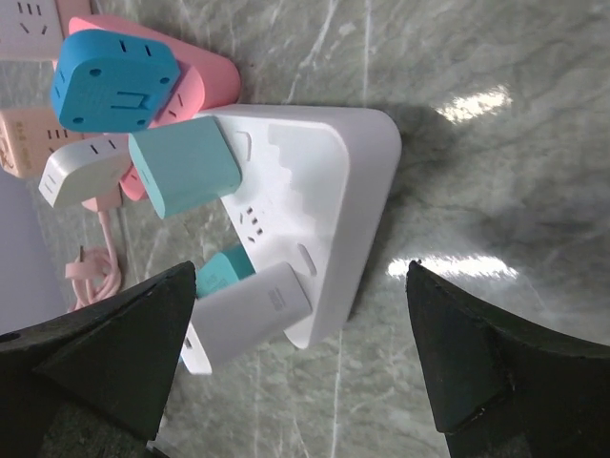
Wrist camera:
Prompt: Euclidean distance to the gripper's fingertips: which is smaller, that of the pink power strip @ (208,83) or that of the white adapter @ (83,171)? Name the object.
Response: pink power strip

Prompt: Quick one: in the image, is the pink power strip right of the plug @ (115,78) or left of it?
Response: right

Prompt: Moving the white adapter toward the plug: up or down, as seen in the picture?
Response: up

